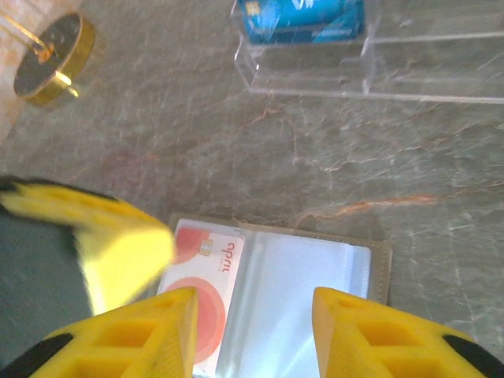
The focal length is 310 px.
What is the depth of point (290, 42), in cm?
22.5
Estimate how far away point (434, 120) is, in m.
0.18
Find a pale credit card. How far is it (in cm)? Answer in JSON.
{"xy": [206, 287], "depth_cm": 20.6}
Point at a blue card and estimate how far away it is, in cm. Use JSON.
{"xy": [303, 16], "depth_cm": 20.5}
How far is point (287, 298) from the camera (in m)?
0.18
